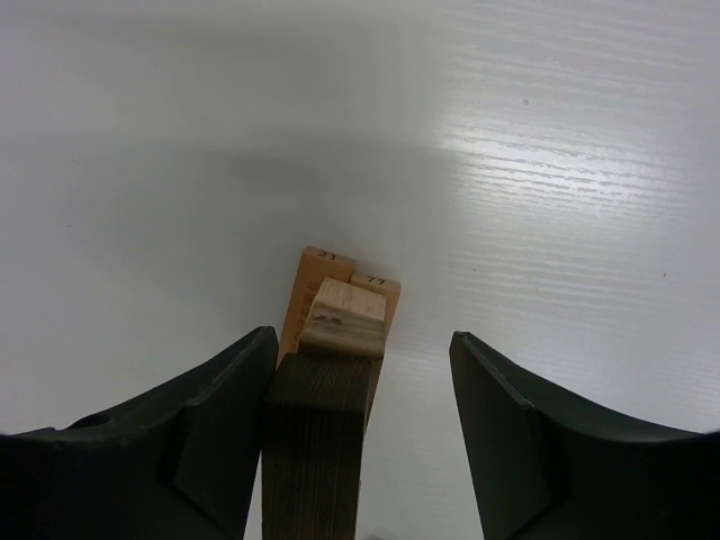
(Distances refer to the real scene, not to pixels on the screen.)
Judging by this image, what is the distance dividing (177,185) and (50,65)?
7.6 cm

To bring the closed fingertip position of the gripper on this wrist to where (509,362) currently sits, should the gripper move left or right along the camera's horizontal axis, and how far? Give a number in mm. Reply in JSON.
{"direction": "right", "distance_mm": 37}

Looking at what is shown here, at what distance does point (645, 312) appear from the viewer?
0.21m

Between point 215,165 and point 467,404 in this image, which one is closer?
point 467,404

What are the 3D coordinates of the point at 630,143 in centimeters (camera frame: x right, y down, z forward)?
(11.5, -5.8, 19.2)

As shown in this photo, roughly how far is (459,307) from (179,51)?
17.5cm

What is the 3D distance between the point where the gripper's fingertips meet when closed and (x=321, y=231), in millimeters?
81

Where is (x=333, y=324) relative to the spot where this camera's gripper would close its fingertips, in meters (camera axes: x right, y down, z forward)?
(-0.010, -0.003, 0.015)

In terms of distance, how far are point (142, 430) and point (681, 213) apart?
22.7 centimetres

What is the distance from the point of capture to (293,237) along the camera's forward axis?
0.22 m

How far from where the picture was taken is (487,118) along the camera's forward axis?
7.60 inches

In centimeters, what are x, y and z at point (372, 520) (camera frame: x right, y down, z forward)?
(0.3, 14.9, 26.7)

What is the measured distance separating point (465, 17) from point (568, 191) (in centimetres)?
8.8

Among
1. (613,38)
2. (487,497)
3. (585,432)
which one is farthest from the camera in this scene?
(613,38)

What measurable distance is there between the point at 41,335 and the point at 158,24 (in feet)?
0.59

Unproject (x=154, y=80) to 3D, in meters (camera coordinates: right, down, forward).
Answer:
(-0.097, -0.089, 0.199)

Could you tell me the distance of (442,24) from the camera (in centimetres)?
18.3

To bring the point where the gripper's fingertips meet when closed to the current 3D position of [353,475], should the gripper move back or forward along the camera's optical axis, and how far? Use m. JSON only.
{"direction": "back", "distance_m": 0.019}

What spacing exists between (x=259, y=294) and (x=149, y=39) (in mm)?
126

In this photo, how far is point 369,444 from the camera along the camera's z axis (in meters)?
0.25

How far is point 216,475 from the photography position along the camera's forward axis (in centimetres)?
9.2

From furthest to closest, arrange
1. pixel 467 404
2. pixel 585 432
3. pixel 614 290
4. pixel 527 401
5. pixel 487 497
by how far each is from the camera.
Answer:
1. pixel 614 290
2. pixel 467 404
3. pixel 487 497
4. pixel 527 401
5. pixel 585 432

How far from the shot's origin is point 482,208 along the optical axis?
8.08 inches

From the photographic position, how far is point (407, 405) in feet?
0.79

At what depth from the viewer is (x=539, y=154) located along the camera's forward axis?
0.20 metres

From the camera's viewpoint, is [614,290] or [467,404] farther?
[614,290]

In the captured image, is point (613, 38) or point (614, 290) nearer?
point (613, 38)
